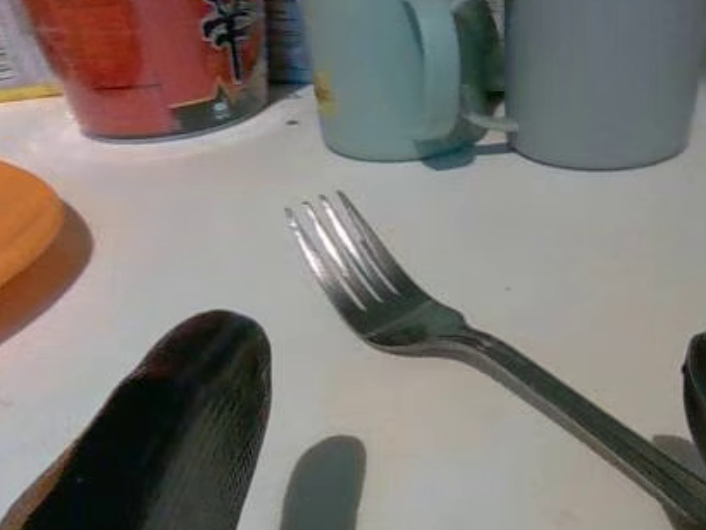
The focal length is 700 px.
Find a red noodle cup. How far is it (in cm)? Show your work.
Position in the image: (152, 30)
Opposite edges: (44, 51), (263, 28)
Span in pixels = sqrt((263 - 44)^2 + (51 - 28)^2) = 220 px
Real span: about 10.6 cm
Depth = focal length * real span / span in pixels = 700 * 10.6 / 220 = 33.7 cm
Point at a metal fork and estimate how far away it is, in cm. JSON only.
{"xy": [393, 314], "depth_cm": 19.9}
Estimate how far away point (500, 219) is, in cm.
25.2
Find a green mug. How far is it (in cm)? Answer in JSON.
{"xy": [390, 50], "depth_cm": 27.6}
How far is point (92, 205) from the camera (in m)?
0.288
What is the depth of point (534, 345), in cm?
18.5
